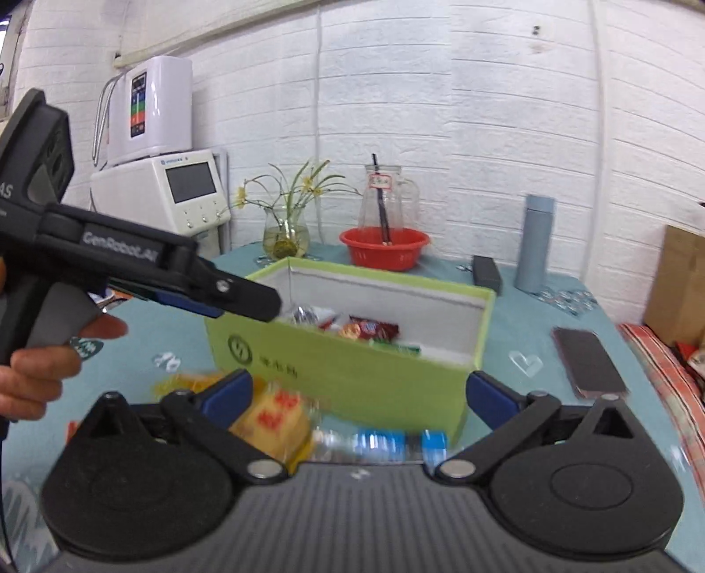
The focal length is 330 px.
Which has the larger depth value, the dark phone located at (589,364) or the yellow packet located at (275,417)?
The dark phone
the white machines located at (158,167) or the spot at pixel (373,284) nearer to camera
The spot at pixel (373,284)
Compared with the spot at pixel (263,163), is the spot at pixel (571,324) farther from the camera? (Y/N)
N
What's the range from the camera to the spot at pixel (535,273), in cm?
54.9 centimetres
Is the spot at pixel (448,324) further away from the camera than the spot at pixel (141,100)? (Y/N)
N
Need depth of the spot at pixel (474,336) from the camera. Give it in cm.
36.5 centimetres
